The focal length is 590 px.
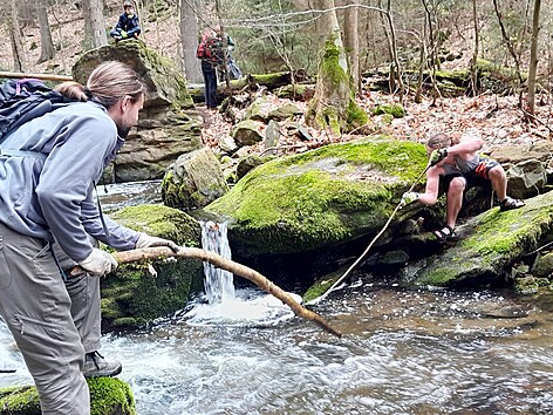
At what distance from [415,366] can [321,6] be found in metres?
9.66

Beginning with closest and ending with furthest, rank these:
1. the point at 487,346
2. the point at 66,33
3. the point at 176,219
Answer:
the point at 487,346 → the point at 176,219 → the point at 66,33

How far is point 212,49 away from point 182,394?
39.5 ft

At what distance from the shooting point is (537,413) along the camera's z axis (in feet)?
12.8

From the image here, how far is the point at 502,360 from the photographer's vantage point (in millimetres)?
4771

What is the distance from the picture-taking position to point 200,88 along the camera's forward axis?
17977 millimetres

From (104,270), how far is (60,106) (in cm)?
79

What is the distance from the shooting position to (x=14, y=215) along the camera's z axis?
2.55 meters

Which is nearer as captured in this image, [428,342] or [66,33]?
[428,342]

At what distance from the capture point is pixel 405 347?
522cm

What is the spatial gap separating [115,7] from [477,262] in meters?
30.9

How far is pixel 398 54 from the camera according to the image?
55.5 ft

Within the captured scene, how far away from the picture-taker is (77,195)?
250 centimetres

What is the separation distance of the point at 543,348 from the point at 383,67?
15033 millimetres

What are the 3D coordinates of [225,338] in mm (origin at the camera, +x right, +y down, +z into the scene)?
(-510, 1308, 5912)

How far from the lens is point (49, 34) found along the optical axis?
96.6 feet

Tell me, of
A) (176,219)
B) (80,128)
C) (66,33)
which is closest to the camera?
(80,128)

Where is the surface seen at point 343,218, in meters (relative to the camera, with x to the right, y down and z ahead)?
(0.79, 0.13, 6.90)

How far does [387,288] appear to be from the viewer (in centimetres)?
689

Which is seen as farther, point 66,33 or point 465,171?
point 66,33

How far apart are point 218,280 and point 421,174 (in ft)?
9.24

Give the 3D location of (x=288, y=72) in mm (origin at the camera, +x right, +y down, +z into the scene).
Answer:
(356, -3919, 17075)

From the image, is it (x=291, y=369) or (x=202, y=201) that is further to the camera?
(x=202, y=201)
